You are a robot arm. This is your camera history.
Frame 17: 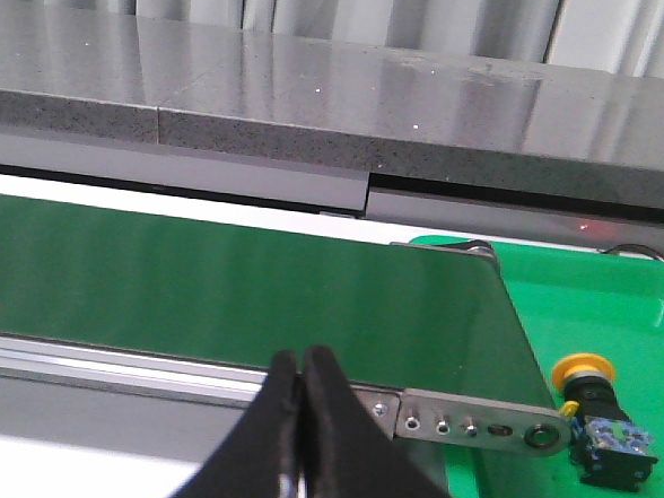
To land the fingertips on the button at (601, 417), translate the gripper 16.4 cm to the right, 12.9 cm down and 15.4 cm forward.
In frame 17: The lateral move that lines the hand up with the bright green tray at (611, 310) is 24.9 cm to the right.
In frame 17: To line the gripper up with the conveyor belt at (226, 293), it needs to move 4.6 cm to the left.
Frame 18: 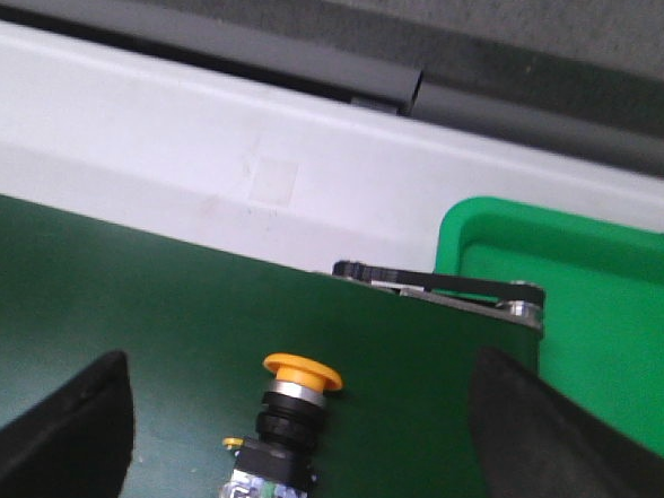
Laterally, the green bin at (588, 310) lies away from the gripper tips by 19.0 cm to the right.
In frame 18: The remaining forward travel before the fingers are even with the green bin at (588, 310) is 23.4 cm.
